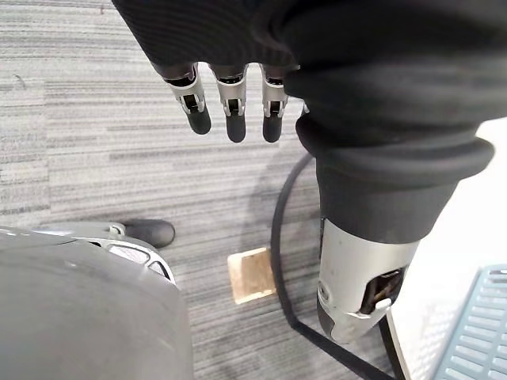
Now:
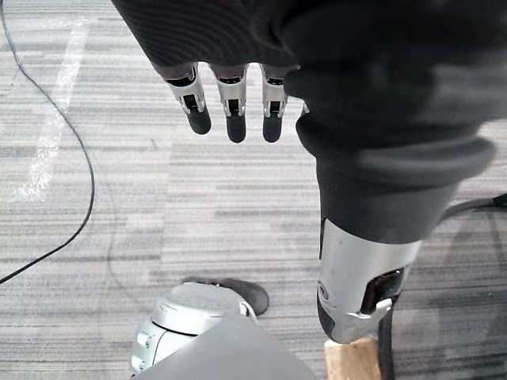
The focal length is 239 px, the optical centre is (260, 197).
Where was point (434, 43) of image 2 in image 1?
on the gripper
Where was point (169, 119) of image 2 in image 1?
[36, 50]
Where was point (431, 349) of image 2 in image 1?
[311, 250]
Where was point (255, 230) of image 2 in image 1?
[156, 171]
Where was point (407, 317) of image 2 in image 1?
[293, 228]
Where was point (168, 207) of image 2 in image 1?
[50, 153]
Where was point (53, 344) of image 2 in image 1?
out of view
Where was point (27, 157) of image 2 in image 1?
out of view
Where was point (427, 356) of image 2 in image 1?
[308, 255]
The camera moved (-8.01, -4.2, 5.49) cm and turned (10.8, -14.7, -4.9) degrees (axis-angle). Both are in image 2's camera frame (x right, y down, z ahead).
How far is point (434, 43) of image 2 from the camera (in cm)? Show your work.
Match in image 1: it moves with the camera, so can't triangulate
Depth: about 4.6 cm
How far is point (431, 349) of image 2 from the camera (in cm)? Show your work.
Match in image 1: (311, 250)
Lens distortion: small
With the camera's turn undone = (311, 250) rotated by (-10.8, 14.7, 4.9) degrees = (379, 316)
Shift in x = 379 - 431 = -52 px
Pixels from centre = 379 - 260 = 119 px
Depth = (focal length * move right - pixels from centre * move ahead) / shift = (239 * (-8.01) - 119 * 5.49) / (-52) = (-1914.39 - 653.31) / (-52) = -2567.7 / (-52) = 49.4 cm
